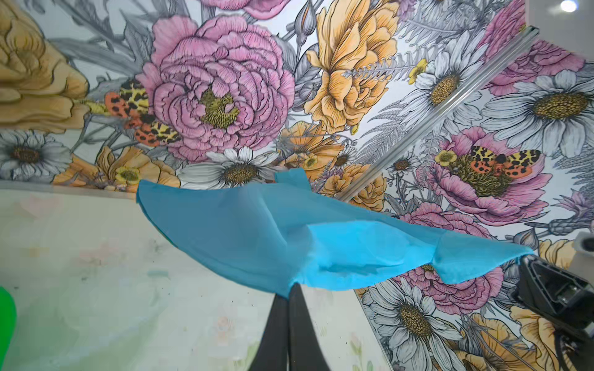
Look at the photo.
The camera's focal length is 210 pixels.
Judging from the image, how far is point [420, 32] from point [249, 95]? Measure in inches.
18.2in.
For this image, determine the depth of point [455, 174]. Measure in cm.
73.7cm.
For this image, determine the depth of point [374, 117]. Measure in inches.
27.9in.
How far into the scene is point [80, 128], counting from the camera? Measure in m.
0.416m.
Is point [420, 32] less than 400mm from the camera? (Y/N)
N.
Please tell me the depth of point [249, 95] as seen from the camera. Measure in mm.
493mm.
